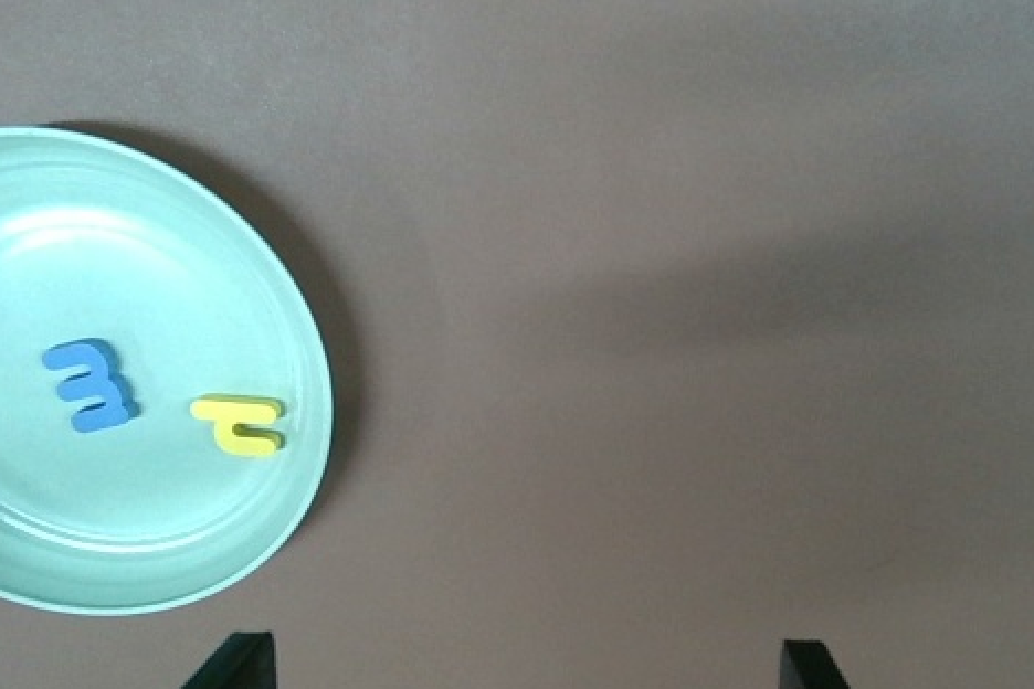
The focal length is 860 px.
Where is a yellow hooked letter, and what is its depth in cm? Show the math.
Location: (239, 422)
Edges: (237, 396), (237, 456)
Span in the image = 456 − 396 = 60 px
Real span ≈ 2.5 cm
Depth = focal length × real span / span in the image = 860 × 2.5 / 60 = 35.8 cm
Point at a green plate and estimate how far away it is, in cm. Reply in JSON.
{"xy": [3, 559], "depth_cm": 35.8}
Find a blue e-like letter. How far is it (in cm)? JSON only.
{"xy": [89, 387], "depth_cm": 34.2}
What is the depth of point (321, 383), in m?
0.332
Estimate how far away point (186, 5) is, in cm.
30.8
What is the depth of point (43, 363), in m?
0.343
